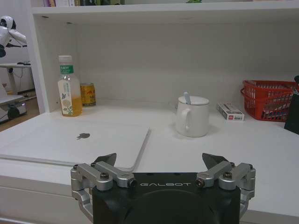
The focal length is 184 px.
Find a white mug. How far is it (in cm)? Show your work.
Position in the image: (191, 116)
Endpoints: (189, 136), (196, 96)
Span in pixels = √((196 − 189)² + (136 − 96)²) = 41 px
Actual span ≈ 11.3 cm
Distance = focal length × actual span ÷ span in pixels = 184 × 11.3 ÷ 41 = 50.7 cm
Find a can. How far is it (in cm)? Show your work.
Position in the image: (87, 94)
Endpoints: (87, 83), (89, 105)
Span in pixels = √((89 − 87)² + (105 − 83)²) = 22 px
Actual span ≈ 8.8 cm
Distance = focal length × actual span ÷ span in pixels = 184 × 8.8 ÷ 22 = 73.6 cm
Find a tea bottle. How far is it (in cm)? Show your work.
Position in the image: (68, 86)
Endpoints: (65, 55), (72, 116)
Span in pixels = √((72 − 65)² + (116 − 55)²) = 61 px
Actual span ≈ 20.0 cm
Distance = focal length × actual span ÷ span in pixels = 184 × 20.0 ÷ 61 = 60.3 cm
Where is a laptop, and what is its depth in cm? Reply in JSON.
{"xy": [76, 142], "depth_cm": 43.4}
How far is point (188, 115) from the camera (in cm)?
47.8
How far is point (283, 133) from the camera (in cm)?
52.5
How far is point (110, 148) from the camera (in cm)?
41.2
